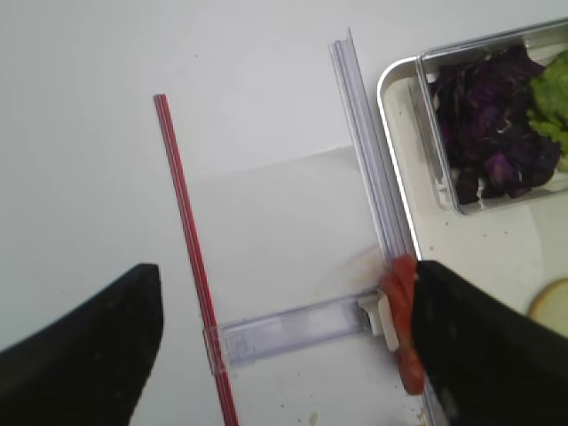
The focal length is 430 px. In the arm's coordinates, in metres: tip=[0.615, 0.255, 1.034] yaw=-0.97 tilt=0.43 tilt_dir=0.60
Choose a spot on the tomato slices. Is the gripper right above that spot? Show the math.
Tomato slices: pixel (403, 311)
Spot straight below the gripper: (283, 242)
Gap right in the image ≈ 0.086 m
Gap up in the image ≈ -0.047 m
Image right, in the arm's axes = (cos(yaw), sin(yaw)) = (cos(-0.97), sin(-0.97)) = (0.565, -0.825)
Image up, in the arm's axes = (-sin(yaw), cos(yaw)) = (0.825, 0.565)
Move = gap right * image right + gap up * image up = 0.086 * (0.565, -0.825) + (-0.047) * (0.825, 0.565) = (0.010, -0.098) m
Goal = tip + move = (0.615, 0.255) + (0.010, -0.098) = (0.625, 0.157) m
Length of the move = sqrt(0.010^2 + (-0.098)^2) = 0.099 m
Lined up (within 0.02 m)? 0.099 >= 0.02, so no
